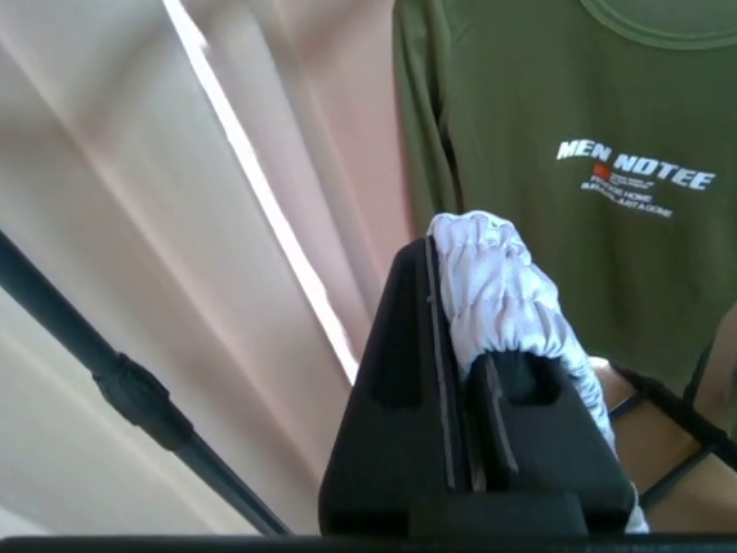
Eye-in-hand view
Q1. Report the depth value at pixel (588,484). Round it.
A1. Around 7 cm

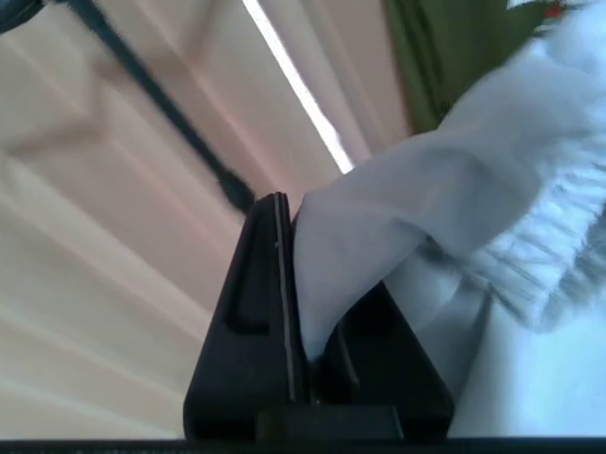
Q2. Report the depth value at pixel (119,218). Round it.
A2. Around 65 cm

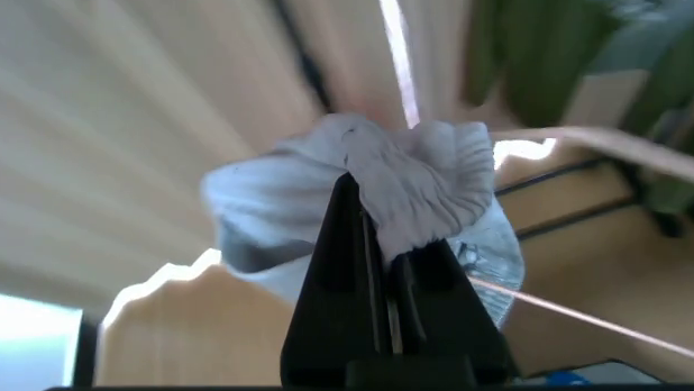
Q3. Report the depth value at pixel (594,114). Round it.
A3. Around 67 cm

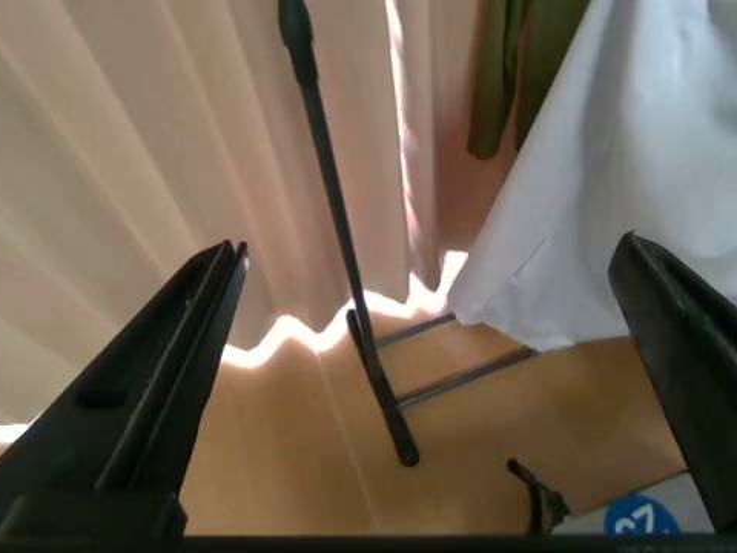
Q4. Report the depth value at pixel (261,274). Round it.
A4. Around 109 cm

